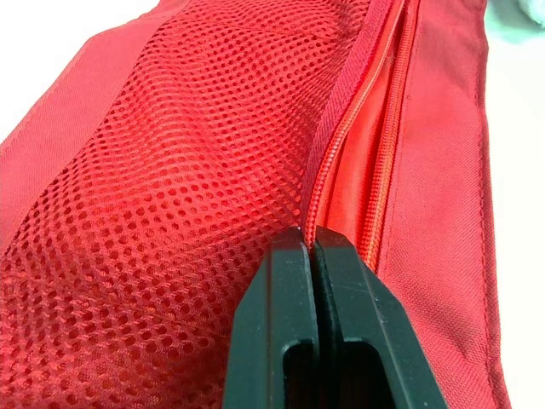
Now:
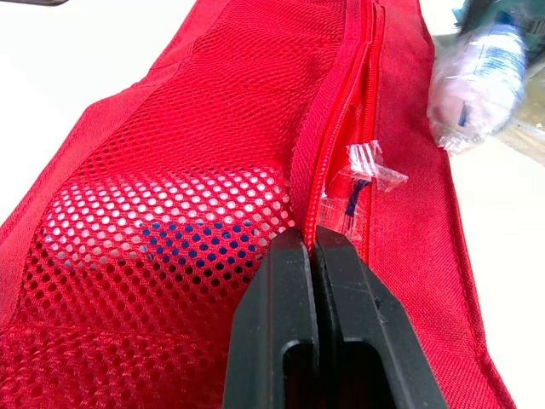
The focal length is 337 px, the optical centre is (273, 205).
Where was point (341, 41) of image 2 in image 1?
out of view
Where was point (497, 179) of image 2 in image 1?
out of view
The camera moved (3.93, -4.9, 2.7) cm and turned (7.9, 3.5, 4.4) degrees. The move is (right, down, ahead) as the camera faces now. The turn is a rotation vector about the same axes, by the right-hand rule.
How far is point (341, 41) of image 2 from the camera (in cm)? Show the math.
Same point in image 1: out of view, so can't triangulate
Depth ≈ 17.6 cm
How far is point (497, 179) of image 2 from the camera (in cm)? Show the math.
Same point in image 1: out of view, so can't triangulate
Depth ≈ 13.7 cm
